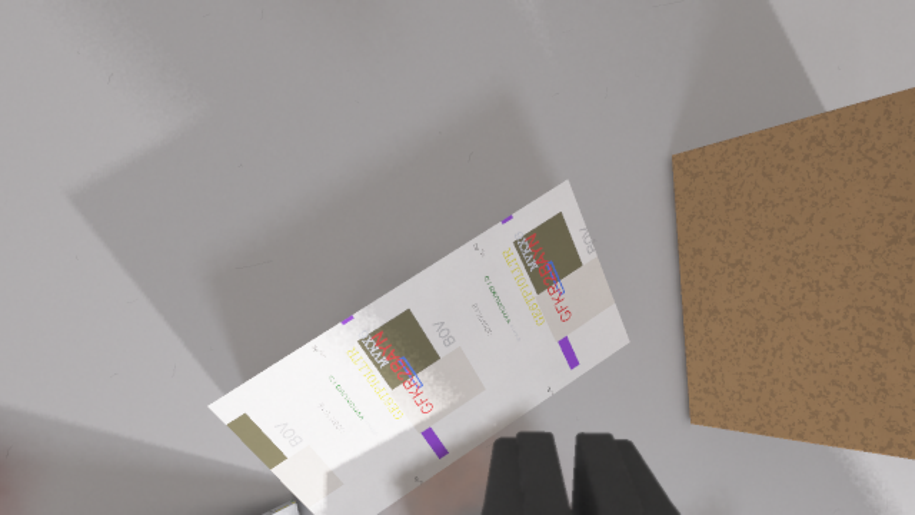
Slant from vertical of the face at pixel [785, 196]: 28 deg
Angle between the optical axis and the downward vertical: 7 deg
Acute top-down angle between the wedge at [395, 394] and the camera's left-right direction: 33 deg
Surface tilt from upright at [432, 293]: 58 deg
